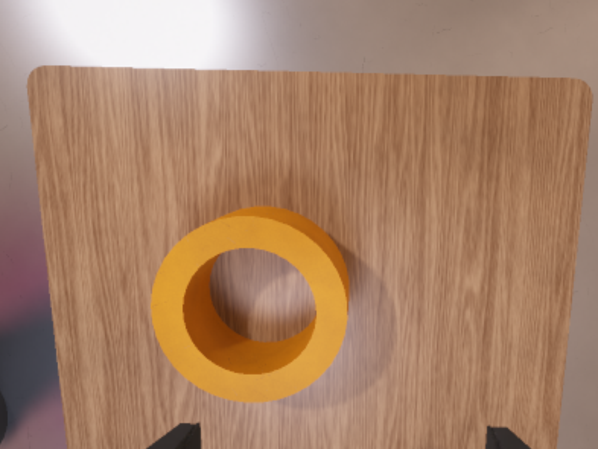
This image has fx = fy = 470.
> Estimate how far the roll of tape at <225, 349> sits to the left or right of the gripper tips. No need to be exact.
8 cm to the left
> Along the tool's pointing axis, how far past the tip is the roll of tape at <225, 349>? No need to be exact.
about 12 cm
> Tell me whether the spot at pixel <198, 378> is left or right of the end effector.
left
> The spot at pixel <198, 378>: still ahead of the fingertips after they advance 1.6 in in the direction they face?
yes
